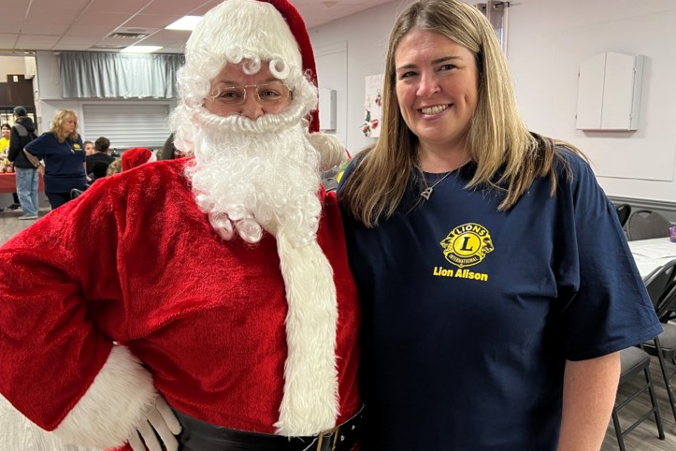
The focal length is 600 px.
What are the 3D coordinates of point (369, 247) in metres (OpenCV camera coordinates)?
(0.07, 0.05, 1.27)

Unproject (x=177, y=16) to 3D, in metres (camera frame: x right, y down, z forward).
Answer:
(-2.22, -2.89, 8.24)

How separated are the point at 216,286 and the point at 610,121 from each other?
4747 mm

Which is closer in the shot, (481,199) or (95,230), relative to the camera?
(95,230)

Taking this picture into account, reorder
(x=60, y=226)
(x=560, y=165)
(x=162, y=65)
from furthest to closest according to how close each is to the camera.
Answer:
(x=162, y=65), (x=560, y=165), (x=60, y=226)

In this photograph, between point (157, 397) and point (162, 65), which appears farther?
point (162, 65)

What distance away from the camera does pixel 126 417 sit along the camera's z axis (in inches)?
41.7

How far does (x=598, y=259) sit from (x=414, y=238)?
0.35m

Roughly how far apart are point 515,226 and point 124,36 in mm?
10180

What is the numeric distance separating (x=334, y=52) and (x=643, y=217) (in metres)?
5.62

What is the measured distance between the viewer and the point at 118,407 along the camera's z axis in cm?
105

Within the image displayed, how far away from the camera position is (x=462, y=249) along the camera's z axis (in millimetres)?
1176

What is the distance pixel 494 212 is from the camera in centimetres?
119

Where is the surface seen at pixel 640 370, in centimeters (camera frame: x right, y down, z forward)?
(136, 66, 274)

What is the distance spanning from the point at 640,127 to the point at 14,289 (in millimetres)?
4951

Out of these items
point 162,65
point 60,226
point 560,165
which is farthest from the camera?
point 162,65

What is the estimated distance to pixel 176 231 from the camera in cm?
106

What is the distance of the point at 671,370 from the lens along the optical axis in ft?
12.4

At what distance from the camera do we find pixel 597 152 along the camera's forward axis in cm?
524

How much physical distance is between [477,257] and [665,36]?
4.31 metres

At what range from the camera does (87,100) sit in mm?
12578

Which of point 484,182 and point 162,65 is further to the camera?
point 162,65

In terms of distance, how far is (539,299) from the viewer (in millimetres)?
1148
